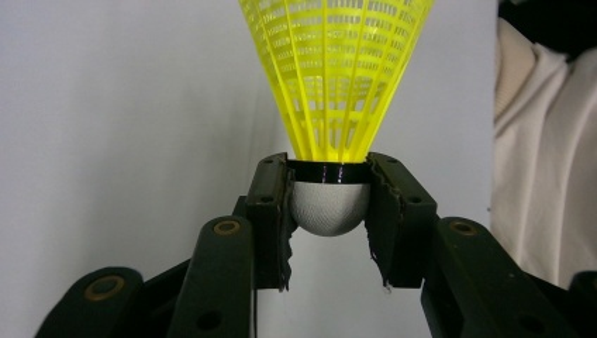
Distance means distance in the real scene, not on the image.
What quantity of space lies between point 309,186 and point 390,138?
0.122m

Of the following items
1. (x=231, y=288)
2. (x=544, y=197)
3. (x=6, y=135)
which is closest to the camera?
(x=231, y=288)

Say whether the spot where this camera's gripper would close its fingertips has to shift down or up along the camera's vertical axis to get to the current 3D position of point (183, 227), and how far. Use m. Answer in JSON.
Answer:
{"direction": "down", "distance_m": 0.025}

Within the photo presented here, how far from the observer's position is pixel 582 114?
22.9cm

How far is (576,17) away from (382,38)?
0.352 m

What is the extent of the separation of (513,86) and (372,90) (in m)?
0.252

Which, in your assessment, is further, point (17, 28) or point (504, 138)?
point (504, 138)

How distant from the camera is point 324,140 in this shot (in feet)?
0.255

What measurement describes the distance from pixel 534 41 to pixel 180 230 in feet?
1.251

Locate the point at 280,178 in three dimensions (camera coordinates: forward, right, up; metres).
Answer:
(0.086, -0.005, -0.002)

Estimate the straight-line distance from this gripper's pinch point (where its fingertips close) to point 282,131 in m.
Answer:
0.078

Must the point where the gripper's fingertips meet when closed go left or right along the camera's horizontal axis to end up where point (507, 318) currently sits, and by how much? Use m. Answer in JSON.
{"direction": "right", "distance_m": 0.021}

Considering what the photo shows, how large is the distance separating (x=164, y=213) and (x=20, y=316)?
83 mm

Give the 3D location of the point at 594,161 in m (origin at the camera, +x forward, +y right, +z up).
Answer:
(0.218, 0.213, 0.006)

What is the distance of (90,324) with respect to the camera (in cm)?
4.9

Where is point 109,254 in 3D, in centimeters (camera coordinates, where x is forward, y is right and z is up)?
(16.2, -10.1, -4.5)

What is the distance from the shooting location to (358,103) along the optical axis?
0.076 m

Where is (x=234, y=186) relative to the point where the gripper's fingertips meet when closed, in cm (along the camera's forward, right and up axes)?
(6.2, -4.6, -0.2)

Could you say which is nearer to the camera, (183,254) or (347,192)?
(347,192)

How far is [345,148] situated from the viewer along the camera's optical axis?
0.080 meters

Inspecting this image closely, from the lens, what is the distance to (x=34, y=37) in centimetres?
16.7

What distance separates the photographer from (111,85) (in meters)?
0.171

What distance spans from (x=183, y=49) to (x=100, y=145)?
72mm

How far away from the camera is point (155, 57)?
176mm

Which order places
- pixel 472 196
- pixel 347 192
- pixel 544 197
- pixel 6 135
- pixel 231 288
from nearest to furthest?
pixel 231 288 → pixel 347 192 → pixel 6 135 → pixel 472 196 → pixel 544 197

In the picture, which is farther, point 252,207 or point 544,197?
point 544,197

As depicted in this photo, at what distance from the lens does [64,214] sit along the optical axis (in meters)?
0.161
